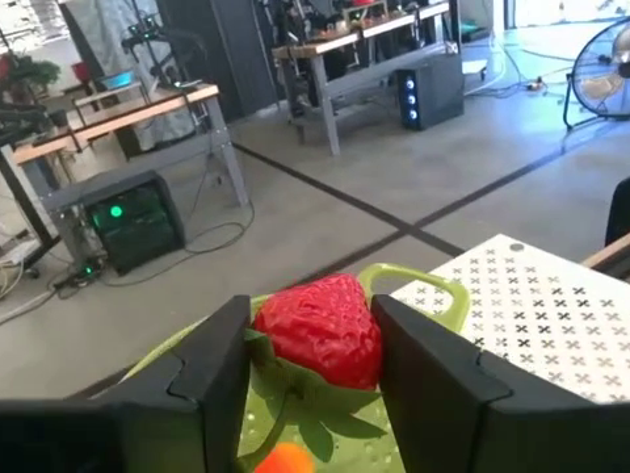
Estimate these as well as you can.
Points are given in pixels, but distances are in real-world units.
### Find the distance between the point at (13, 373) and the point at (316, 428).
254cm

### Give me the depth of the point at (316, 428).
10cm

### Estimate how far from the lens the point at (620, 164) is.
249cm

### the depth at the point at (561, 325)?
24cm

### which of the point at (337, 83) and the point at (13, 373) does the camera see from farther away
the point at (337, 83)

